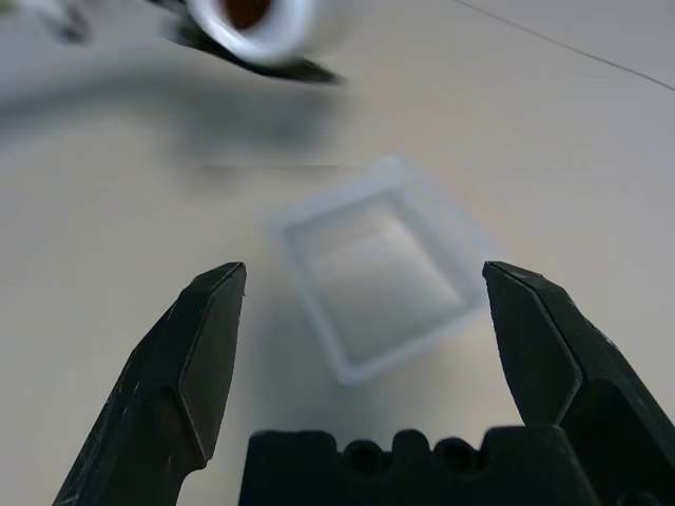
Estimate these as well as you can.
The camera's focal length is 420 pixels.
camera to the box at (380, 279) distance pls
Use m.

about 0.260 m

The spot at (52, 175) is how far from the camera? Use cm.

about 35.6 cm

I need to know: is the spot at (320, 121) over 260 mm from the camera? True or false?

true

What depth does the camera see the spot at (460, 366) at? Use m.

about 0.222 m

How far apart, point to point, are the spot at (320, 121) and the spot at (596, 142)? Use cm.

about 23.9 cm

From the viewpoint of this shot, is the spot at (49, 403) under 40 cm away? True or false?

true

